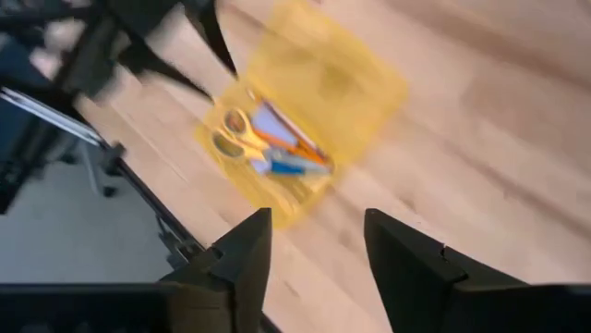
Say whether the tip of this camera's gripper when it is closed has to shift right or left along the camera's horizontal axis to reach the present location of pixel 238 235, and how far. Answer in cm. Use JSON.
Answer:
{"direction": "left", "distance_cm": 2.5}

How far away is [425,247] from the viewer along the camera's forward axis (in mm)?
75

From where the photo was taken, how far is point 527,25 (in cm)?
36.3

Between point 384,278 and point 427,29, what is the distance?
41.0cm

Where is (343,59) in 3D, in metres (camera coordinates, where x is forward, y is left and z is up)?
(0.432, -0.074, 0.157)

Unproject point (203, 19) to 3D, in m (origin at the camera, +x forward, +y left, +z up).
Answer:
(0.273, 0.081, 0.136)

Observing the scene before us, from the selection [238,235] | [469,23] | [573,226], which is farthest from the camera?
[469,23]

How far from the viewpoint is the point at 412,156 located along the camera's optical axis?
15.32 inches

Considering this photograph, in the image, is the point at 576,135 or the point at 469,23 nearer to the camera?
the point at 576,135

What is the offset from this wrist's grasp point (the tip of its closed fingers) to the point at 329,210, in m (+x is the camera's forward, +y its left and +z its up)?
(0.307, -0.040, -0.038)

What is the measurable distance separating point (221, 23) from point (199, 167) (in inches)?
9.80

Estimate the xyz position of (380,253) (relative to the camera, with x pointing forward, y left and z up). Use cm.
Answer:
(9.1, -2.7, -2.6)

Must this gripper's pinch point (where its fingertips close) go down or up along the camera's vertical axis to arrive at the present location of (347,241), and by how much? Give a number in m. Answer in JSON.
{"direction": "down", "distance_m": 0.079}

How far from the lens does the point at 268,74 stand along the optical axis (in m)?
0.469

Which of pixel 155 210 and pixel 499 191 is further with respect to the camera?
pixel 155 210

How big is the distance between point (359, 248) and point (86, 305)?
389 mm

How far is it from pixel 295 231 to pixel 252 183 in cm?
9.8

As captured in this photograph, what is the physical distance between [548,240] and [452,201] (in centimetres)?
10.4

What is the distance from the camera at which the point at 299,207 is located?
1.408 feet

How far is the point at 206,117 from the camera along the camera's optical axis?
49.7cm

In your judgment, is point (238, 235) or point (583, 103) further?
point (583, 103)

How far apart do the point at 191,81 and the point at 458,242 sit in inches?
13.99

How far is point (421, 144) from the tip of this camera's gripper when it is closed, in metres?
0.322

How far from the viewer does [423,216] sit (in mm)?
377

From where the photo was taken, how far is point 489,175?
359 millimetres

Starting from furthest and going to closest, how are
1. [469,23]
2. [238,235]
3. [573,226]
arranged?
[469,23]
[573,226]
[238,235]

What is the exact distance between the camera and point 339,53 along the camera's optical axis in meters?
0.435
